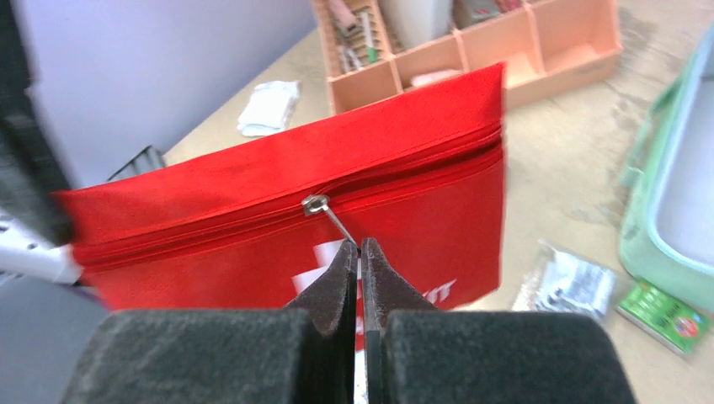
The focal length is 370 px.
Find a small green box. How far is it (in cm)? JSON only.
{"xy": [655, 310], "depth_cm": 30.5}
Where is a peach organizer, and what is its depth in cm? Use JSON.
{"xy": [554, 38], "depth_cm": 43.8}
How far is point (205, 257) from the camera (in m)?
0.14
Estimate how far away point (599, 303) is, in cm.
32.5
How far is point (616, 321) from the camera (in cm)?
32.8
